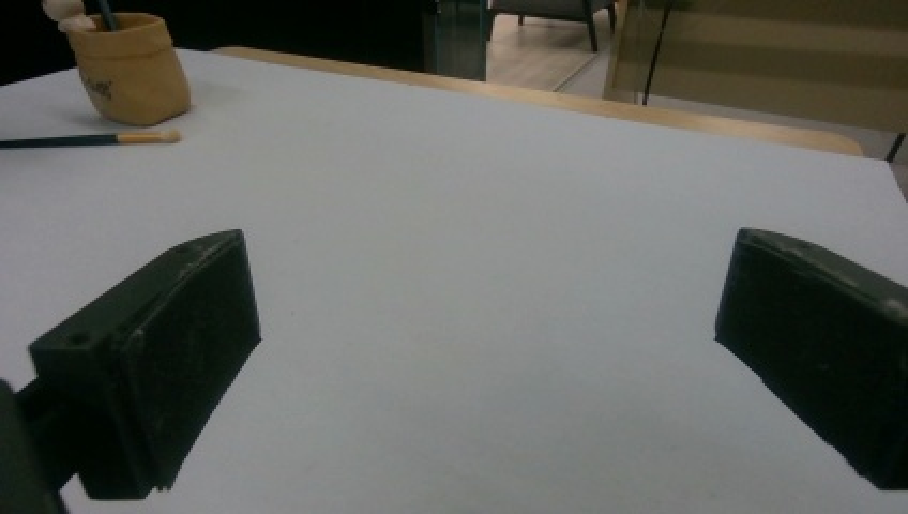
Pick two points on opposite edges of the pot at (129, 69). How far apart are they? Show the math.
Actual size ≈ 8.0 cm
Opposite edges: (83, 87), (174, 54)
Size in the image = √((174 - 83)² + (87 - 54)²) = 97 px
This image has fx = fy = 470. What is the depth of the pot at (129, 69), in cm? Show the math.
Depth = focal length × actual size / size in the image = 470 × 8.0 / 97 = 38.8 cm
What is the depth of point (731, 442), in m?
0.163
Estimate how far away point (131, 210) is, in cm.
29.7
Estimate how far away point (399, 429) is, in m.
0.172
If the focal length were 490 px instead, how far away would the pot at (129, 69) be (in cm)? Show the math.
Depth = focal length × actual size / size in the image = 490 × 8.0 / 97 = 40.4 cm
